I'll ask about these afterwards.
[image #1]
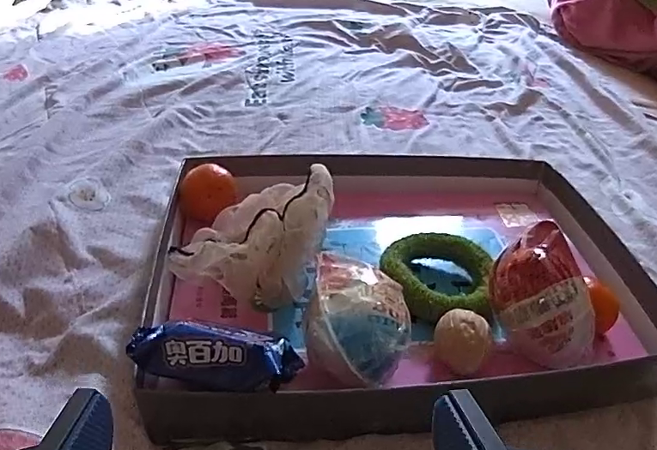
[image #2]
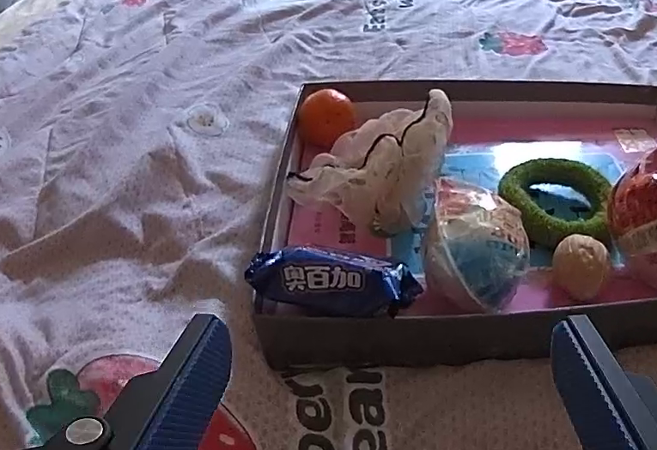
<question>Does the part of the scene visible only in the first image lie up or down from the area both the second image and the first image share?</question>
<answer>up</answer>
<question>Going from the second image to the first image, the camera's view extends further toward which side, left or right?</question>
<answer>right</answer>
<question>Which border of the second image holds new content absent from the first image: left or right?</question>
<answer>left</answer>
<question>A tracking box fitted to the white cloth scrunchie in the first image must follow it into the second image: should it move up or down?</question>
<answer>up</answer>
